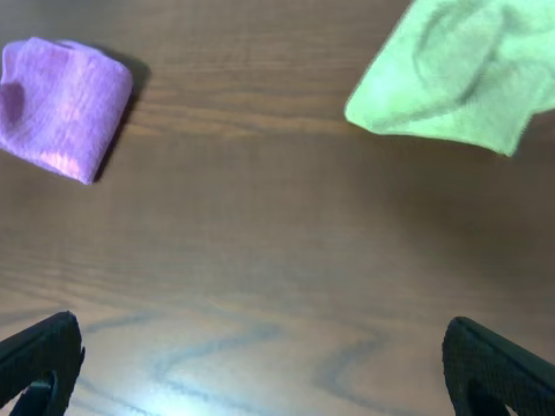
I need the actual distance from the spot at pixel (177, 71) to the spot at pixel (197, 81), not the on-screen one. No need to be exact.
3 cm
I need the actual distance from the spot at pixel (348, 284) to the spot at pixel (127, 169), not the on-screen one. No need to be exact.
24 cm
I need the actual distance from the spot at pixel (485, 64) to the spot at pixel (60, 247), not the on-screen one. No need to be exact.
42 cm
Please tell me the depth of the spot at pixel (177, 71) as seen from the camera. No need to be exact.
41 cm
